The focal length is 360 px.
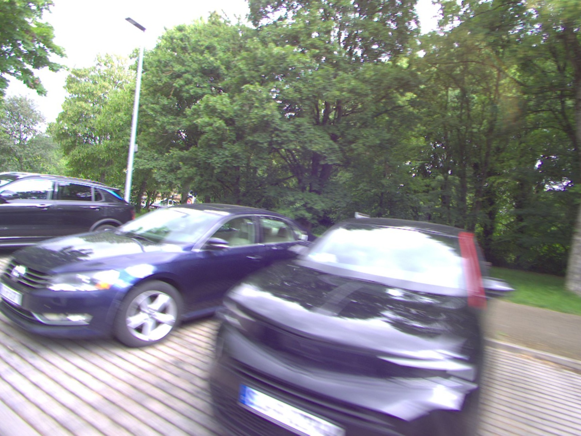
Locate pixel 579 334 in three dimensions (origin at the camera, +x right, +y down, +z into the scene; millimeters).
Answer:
(4607, 1789, 5421)

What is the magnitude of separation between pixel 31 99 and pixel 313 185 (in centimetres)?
2795

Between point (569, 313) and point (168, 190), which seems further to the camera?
point (168, 190)

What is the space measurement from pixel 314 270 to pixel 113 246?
218 cm

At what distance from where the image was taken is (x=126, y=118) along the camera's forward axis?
89.7 ft

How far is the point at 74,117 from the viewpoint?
36.9 metres

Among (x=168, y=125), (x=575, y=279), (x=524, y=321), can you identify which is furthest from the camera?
(x=168, y=125)

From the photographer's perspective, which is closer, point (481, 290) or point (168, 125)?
point (481, 290)

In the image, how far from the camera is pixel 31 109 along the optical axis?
31.0 metres

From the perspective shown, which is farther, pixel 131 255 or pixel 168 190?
pixel 168 190

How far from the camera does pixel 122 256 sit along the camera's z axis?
3596 millimetres

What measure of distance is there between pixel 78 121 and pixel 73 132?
1421 millimetres

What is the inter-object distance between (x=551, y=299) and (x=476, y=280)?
7.42m

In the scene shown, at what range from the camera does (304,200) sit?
1500 centimetres

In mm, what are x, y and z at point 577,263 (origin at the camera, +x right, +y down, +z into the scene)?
(8148, 1251, 9705)

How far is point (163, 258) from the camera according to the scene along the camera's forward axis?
380 centimetres

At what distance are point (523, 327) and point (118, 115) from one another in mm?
28187

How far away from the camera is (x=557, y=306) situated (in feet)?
24.1

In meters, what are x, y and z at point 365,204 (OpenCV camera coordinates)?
(5.05, -0.87, 23.78)

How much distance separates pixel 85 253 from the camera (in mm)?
3666

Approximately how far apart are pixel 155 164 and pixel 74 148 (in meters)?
26.9

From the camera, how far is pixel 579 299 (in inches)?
344

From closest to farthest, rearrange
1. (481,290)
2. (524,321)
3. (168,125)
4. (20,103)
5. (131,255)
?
(481,290), (131,255), (524,321), (168,125), (20,103)
